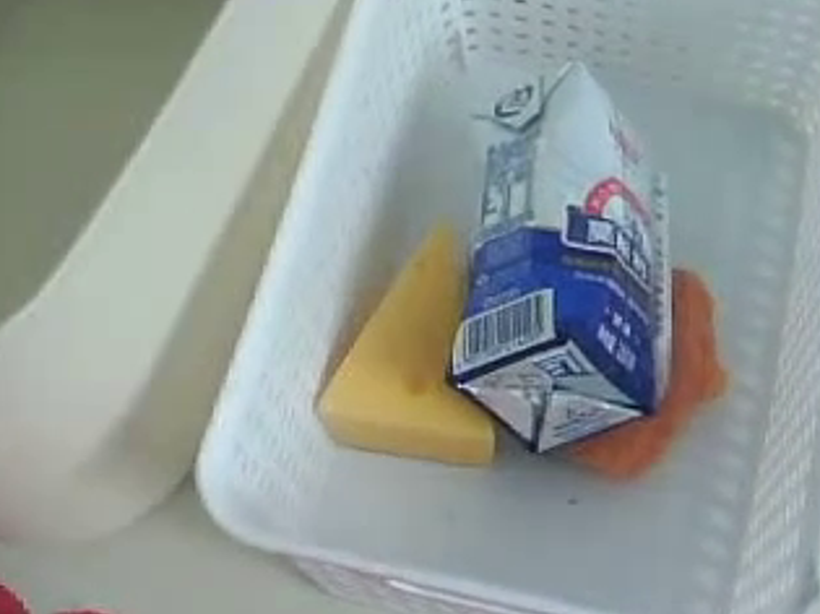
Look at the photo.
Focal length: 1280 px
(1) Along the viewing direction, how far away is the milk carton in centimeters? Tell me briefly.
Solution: Roughly 34.3 cm.
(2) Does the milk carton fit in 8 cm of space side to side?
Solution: Yes
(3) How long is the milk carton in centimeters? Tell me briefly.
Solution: Maybe 11.3 cm.
